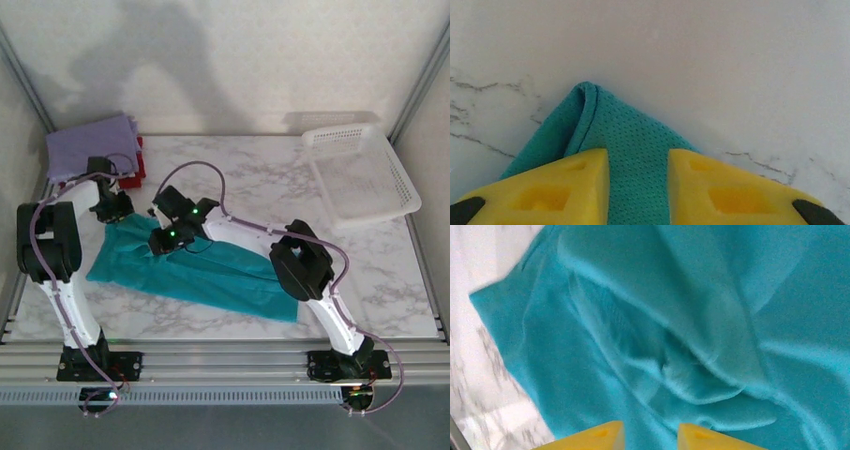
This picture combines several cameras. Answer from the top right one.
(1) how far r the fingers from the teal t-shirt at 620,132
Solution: about 1.3 cm
